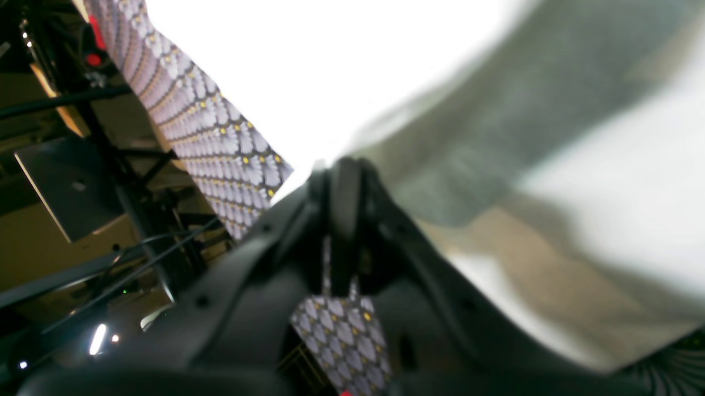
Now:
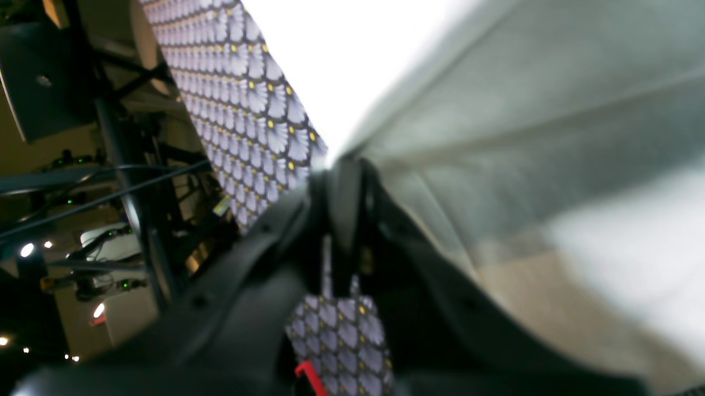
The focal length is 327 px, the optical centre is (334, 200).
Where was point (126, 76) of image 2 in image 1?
[149, 164]
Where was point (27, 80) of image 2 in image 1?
[63, 188]
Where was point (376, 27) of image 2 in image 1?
[284, 38]
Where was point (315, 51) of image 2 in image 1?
[253, 79]
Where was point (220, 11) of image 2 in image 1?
[184, 76]
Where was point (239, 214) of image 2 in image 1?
hidden
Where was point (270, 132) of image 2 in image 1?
[247, 167]
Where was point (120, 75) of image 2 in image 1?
[144, 165]
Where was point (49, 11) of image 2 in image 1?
[69, 123]
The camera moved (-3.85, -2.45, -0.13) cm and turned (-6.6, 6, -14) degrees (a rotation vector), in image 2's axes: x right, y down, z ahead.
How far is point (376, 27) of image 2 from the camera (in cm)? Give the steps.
Match in image 1: (284, 38)
Lens distortion: small
Without the rotation = (284, 38) rotated by (6.6, -6, 14) degrees = (293, -27)
Disparity in x = 293 - 376 = -83 px
Pixels from centre = 293 - 334 = -41 px
Depth = (focal length * move right - pixels from centre * move ahead) / disparity = (327 * (-3.85) - (-41) * (-0.13)) / (-83) = (-1258.95 - 5.33) / (-83) = -1264.28 / (-83) = 15.2 cm
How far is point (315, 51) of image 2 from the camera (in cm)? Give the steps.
Match in image 1: (253, 79)
Lens distortion: small
Without the rotation = (253, 79) rotated by (6.6, -6, 14) degrees = (250, 8)
Disparity in x = 250 - 315 = -65 px
Pixels from centre = 250 - 334 = -84 px
Depth = (focal length * move right - pixels from centre * move ahead) / disparity = (327 * (-3.85) - (-84) * (-0.13)) / (-65) = (-1258.95 - 10.92) / (-65) = -1269.87 / (-65) = 19.5 cm
